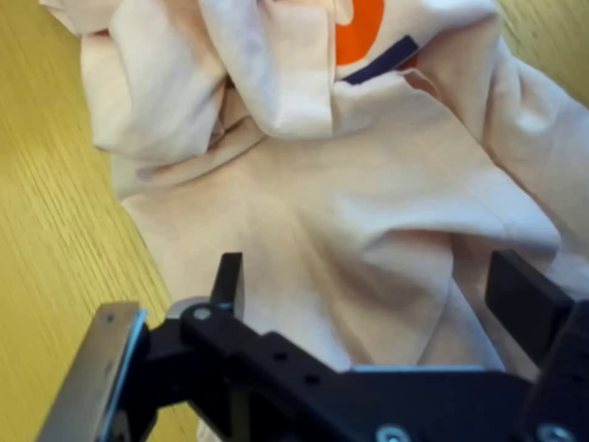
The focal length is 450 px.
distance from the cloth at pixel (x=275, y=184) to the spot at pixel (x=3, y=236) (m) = 0.157
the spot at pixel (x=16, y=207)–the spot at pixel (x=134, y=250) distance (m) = 0.074
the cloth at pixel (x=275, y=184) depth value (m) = 0.213
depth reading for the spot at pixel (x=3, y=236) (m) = 0.246
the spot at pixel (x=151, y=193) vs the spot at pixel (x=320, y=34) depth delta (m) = 0.043
